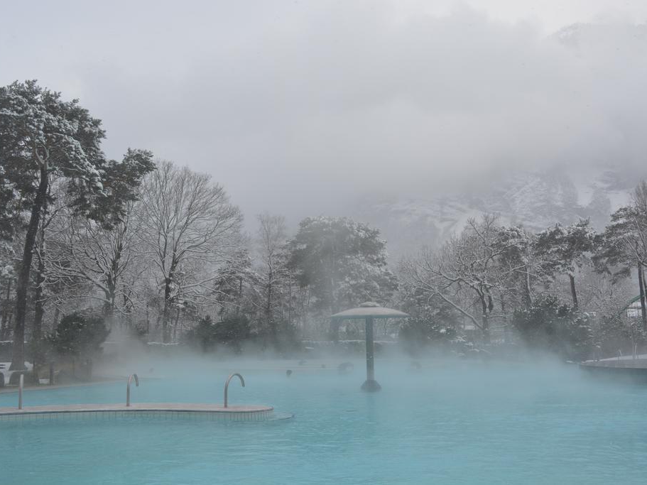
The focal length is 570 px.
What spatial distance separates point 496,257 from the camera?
39718 millimetres

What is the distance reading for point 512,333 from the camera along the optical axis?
2993 centimetres

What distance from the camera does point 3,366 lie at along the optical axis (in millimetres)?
24338

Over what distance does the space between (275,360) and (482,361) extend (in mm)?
11976

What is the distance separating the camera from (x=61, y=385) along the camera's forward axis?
19259mm

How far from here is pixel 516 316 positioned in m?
27.5

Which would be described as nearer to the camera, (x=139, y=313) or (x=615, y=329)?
(x=615, y=329)

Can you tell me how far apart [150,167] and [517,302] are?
1141 inches

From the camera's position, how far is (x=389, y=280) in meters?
43.6

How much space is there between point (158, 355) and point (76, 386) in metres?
11.5

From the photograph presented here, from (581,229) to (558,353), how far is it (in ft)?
51.5

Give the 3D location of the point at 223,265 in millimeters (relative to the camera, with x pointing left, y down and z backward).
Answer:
(6941, 1627, -39439)

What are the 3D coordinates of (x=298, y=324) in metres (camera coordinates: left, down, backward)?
(2.21, 7.26, -50.44)

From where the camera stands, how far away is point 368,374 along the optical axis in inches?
661

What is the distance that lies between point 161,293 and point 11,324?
40.3ft

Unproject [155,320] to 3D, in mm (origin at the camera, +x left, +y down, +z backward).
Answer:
(13022, 6073, -44269)

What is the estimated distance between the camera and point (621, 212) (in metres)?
35.8

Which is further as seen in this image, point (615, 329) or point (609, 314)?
point (609, 314)

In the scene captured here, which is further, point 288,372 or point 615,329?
point 615,329

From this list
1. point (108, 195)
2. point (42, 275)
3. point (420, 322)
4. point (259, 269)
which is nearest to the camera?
point (108, 195)

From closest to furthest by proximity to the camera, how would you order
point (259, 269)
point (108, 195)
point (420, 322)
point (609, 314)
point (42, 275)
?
point (108, 195), point (42, 275), point (420, 322), point (609, 314), point (259, 269)

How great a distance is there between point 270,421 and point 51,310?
27286mm

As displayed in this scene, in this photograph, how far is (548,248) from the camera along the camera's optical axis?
39110mm
